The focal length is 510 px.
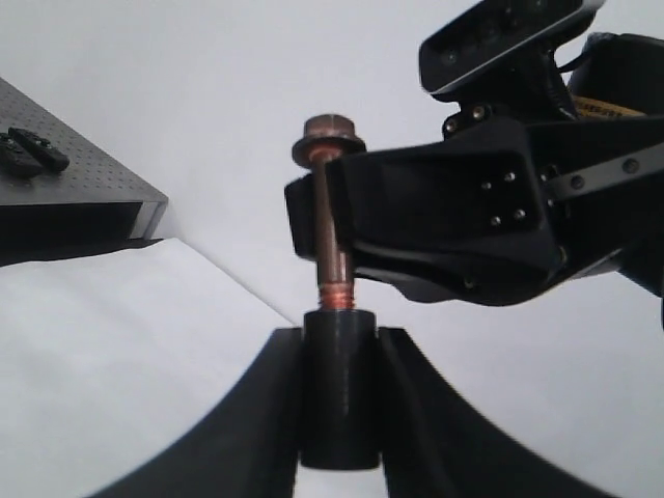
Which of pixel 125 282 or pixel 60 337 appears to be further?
pixel 125 282

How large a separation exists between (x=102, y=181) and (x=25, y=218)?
189 mm

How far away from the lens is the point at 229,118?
0.846m

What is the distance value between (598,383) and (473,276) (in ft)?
2.033

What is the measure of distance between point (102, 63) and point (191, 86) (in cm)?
19.4

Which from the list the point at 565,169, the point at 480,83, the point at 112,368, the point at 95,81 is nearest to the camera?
the point at 565,169

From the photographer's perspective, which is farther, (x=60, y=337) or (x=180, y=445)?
(x=60, y=337)

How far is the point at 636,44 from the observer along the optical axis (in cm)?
16.9

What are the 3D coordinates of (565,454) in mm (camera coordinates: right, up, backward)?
(313, -306, -694)

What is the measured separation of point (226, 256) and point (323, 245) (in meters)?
0.773

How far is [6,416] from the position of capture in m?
0.426

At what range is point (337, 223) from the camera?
0.412 ft

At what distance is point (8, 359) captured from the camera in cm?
47.9

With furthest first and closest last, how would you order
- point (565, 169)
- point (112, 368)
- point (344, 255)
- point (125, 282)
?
point (125, 282) > point (112, 368) > point (565, 169) > point (344, 255)

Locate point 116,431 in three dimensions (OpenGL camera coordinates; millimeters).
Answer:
(-196, -186, -470)

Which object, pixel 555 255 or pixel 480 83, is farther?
pixel 480 83

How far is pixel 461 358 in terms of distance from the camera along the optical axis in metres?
0.733

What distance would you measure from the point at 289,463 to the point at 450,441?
0.037 metres

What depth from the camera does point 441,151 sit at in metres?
0.140

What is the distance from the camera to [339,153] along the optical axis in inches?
5.23

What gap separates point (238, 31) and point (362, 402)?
814 mm

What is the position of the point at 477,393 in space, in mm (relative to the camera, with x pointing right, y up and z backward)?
(205, -237, -729)

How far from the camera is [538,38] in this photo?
16.9 centimetres
